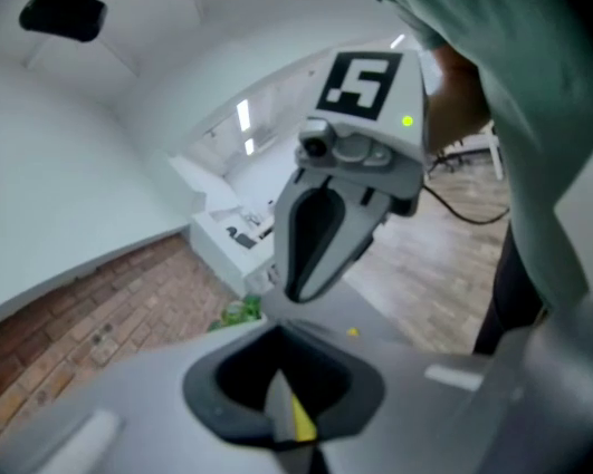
**What's the depth of the spot at pixel (183, 328) in this frame? Reply in plain English.**
It's 0.694 m away.

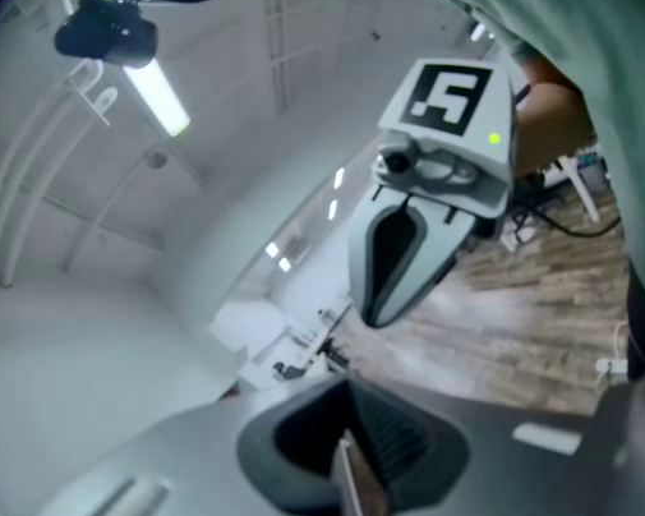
**What's the depth of the spot at pixel (385, 169) in this frame? Reply in plain English.**
It's 0.137 m away.

